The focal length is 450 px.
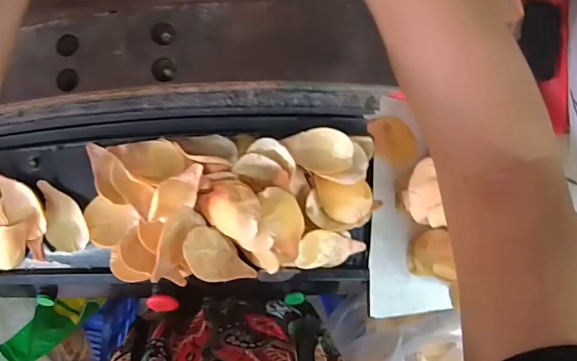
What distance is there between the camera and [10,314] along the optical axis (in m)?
0.556

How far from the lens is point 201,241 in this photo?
468 millimetres

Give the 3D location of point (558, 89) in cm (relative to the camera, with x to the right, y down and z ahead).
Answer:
(35.9, -13.6, 50.6)

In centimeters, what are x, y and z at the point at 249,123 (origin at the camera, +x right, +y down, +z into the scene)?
(-4.0, -6.1, 46.6)

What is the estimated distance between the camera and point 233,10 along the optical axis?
353 millimetres

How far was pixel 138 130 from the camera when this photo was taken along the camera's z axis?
455 mm

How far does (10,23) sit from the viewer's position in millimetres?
195

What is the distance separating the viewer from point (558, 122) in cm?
50.9

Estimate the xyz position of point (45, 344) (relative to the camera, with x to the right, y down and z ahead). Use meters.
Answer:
(-0.427, 0.277, 0.658)

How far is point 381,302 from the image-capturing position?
1.919 feet

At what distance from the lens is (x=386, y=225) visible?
0.554m

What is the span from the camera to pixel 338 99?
0.424 metres
